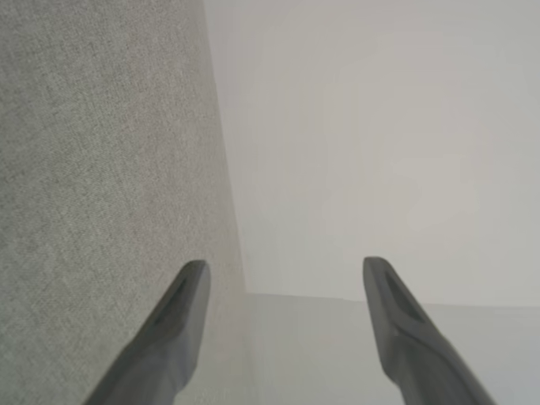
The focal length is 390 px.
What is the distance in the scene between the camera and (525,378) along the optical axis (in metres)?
0.785

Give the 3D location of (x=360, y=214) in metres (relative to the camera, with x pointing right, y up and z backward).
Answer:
(0.159, -0.021, -0.674)

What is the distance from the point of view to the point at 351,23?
509 millimetres

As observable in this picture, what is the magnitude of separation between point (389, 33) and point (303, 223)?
346mm

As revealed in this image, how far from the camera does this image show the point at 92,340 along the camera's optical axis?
179 millimetres

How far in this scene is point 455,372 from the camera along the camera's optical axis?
0.219 ft

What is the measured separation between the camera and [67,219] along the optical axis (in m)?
0.162

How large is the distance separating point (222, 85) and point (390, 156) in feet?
0.924

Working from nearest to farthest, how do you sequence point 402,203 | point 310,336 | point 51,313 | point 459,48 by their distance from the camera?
point 51,313
point 459,48
point 402,203
point 310,336

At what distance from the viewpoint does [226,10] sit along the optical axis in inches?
20.82

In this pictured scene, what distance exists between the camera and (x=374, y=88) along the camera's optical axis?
1.804 ft

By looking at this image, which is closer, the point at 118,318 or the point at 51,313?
the point at 51,313

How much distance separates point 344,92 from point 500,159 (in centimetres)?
25.2

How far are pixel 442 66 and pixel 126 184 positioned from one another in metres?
0.470

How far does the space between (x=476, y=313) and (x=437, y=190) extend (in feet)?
0.941

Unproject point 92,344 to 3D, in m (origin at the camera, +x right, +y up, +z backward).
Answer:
(-0.081, -0.065, -0.180)

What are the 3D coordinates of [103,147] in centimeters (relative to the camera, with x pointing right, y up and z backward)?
(-7.6, 2.5, -18.2)

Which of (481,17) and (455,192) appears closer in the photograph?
(481,17)

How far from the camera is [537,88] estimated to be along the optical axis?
48.6cm

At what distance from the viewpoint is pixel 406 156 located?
23.45 inches

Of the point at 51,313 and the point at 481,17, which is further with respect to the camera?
the point at 481,17

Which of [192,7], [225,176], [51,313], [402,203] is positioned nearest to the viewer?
[51,313]

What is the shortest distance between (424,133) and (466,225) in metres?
0.180
